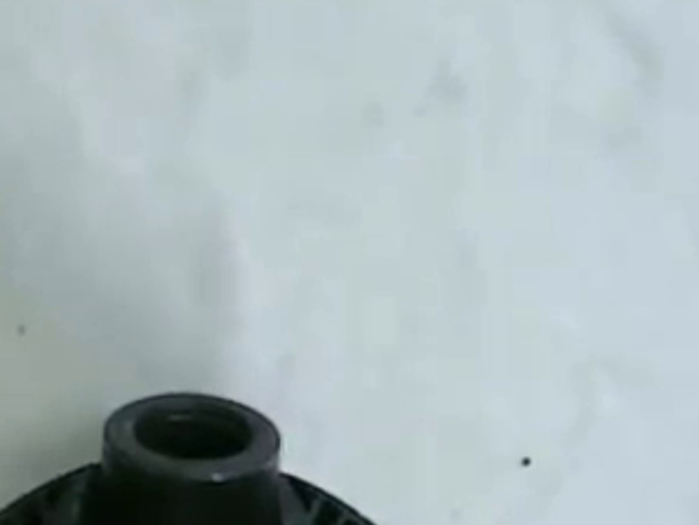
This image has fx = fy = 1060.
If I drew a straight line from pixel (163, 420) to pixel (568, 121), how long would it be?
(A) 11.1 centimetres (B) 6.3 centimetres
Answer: B
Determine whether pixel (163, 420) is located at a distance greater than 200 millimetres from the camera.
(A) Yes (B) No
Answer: B
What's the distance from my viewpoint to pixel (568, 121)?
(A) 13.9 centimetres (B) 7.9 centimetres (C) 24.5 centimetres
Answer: A
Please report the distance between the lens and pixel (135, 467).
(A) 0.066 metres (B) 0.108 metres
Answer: B
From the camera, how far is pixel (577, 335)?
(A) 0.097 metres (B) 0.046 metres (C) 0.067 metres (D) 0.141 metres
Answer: D
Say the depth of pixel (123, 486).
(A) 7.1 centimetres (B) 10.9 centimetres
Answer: B
